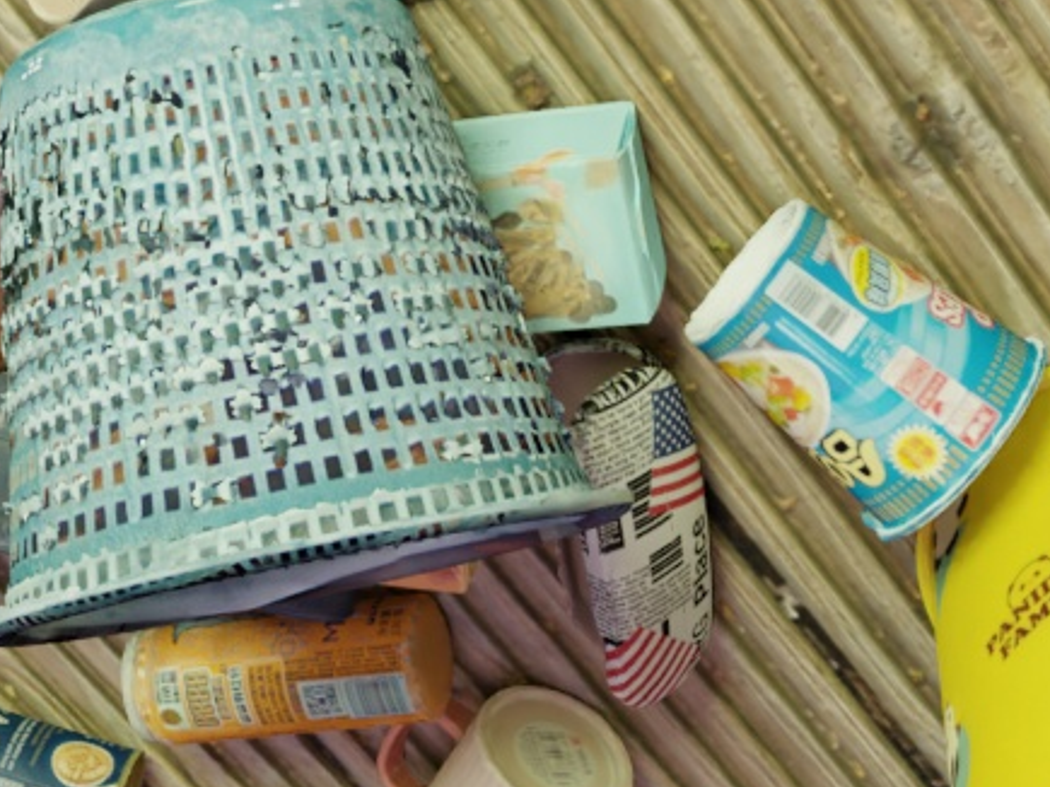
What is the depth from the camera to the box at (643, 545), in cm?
92.1
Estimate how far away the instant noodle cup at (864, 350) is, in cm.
85.2
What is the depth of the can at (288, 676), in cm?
101.9
